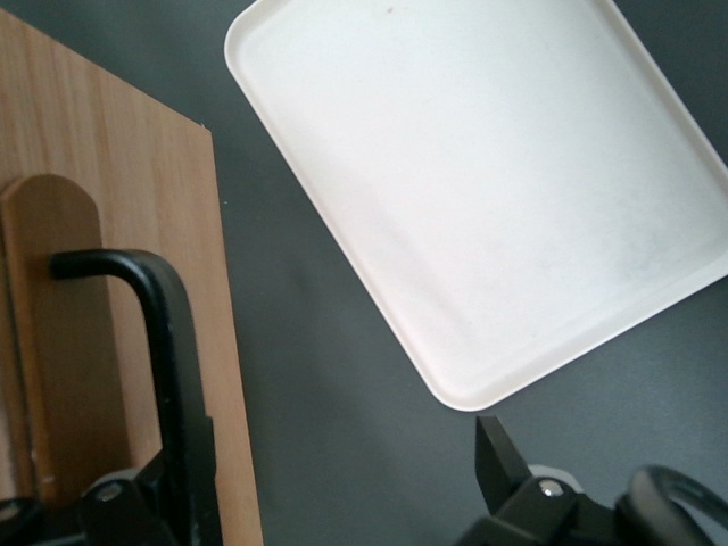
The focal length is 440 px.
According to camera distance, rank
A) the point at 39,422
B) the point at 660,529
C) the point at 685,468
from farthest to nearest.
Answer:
1. the point at 685,468
2. the point at 39,422
3. the point at 660,529

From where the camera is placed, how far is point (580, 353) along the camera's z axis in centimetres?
34.1

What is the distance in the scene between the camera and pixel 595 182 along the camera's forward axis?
1.091 feet

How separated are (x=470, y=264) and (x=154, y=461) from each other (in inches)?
11.03

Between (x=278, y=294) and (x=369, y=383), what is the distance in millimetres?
111

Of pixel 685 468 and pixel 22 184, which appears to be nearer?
pixel 22 184

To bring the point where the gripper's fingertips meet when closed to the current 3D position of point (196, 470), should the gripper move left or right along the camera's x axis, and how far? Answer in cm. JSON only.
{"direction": "left", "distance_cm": 3.9}

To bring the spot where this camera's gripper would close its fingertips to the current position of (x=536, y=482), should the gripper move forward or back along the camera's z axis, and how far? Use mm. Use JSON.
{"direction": "back", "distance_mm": 58}

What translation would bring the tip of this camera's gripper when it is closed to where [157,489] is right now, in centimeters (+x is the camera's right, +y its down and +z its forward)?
(-4.3, 0.0, -4.8)

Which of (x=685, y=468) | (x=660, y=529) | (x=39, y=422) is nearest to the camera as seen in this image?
(x=660, y=529)

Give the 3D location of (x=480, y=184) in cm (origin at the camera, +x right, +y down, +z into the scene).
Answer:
(8.8, -7.0, 34.7)

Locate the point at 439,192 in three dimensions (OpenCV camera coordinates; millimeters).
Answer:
(56, -65, 352)

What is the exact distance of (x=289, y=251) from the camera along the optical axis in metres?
0.380

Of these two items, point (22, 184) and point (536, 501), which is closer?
point (536, 501)

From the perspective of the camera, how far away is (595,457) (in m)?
0.347

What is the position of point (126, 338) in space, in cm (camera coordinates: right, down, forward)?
(-8.1, 2.2, 14.6)

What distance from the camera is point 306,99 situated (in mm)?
366

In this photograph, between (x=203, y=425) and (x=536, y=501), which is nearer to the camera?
(x=536, y=501)

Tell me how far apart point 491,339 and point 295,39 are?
0.297 meters

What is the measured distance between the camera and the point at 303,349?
383mm

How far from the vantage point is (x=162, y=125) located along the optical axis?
0.204m

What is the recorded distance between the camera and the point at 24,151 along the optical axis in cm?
12.6

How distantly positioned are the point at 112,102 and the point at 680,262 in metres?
0.374

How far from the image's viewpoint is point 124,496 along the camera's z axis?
0.097 meters

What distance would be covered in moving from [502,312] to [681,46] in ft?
0.767

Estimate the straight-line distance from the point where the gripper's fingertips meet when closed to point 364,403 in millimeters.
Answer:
229

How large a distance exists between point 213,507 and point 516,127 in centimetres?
32.3
